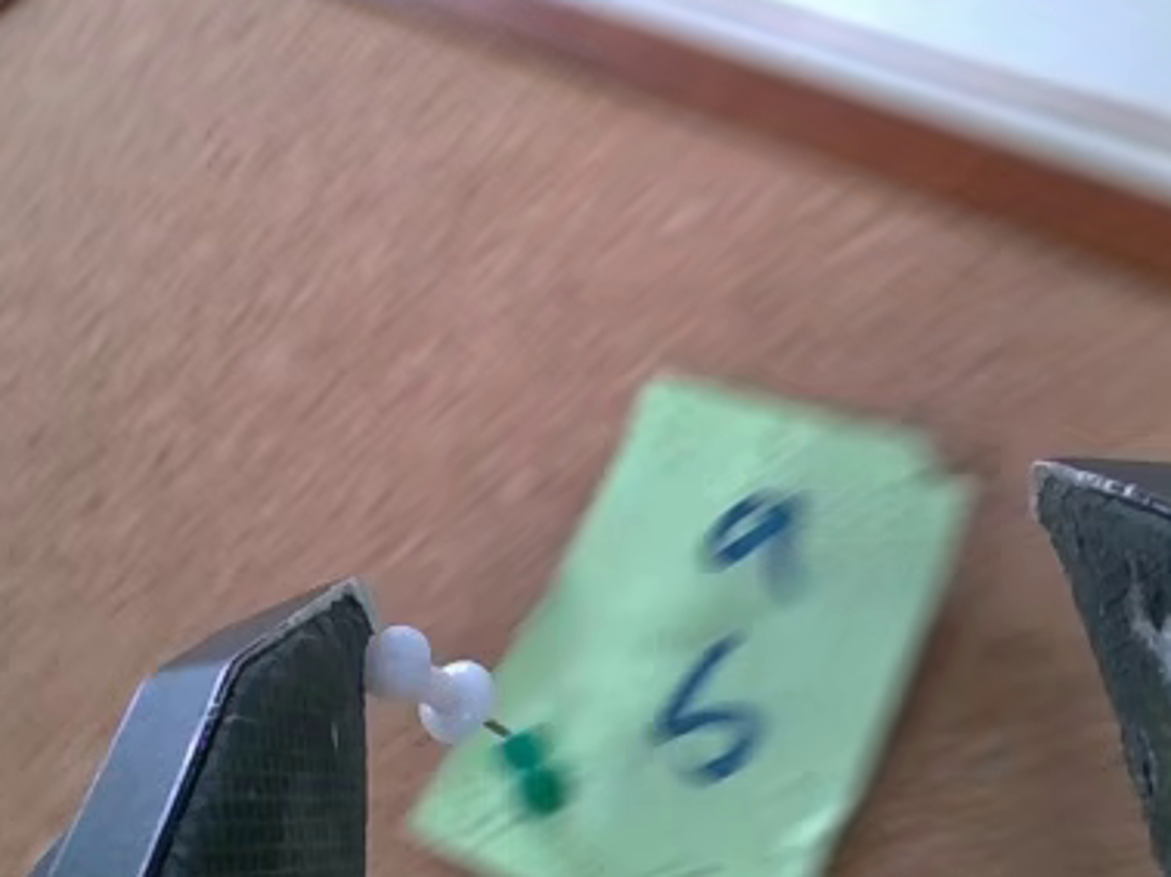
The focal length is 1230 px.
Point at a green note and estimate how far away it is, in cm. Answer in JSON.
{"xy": [717, 649], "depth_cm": 17.4}
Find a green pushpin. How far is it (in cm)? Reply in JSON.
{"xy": [525, 748], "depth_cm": 16.9}
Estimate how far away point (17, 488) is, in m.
0.207
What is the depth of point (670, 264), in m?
0.214
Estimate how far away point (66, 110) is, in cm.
26.2
